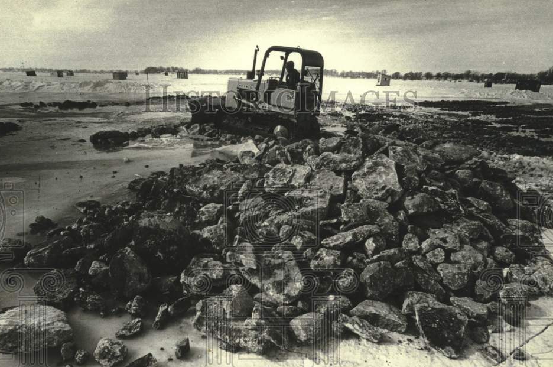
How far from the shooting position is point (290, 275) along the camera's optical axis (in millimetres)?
2679

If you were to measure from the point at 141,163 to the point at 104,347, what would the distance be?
4.03m

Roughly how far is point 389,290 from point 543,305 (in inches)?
66.7

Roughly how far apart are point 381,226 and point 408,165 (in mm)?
965

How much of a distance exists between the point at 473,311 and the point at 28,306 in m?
4.08

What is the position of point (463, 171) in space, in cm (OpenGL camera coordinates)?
(243, 15, -369)

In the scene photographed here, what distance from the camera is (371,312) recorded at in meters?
2.54

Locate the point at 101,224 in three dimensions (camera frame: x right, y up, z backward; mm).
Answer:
(-2162, -511, -3456)

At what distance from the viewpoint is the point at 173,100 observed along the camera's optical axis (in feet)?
44.8

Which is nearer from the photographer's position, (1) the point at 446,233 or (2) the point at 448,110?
(1) the point at 446,233

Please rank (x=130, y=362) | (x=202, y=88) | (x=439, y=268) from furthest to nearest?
(x=202, y=88) → (x=439, y=268) → (x=130, y=362)

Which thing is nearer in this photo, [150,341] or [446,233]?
[150,341]

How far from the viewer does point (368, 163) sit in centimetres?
346

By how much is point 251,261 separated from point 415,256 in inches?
65.2

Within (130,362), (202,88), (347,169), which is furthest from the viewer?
(202,88)

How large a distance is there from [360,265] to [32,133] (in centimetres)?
685

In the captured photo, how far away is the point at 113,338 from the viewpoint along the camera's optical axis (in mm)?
2447

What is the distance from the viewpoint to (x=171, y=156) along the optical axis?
6.17 m

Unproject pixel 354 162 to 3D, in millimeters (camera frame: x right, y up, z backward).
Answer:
(981, 260, -3548)

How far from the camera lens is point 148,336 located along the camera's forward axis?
2473 mm

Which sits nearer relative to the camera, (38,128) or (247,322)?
(247,322)

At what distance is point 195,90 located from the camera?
7.21 meters

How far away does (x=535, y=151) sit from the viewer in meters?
4.71
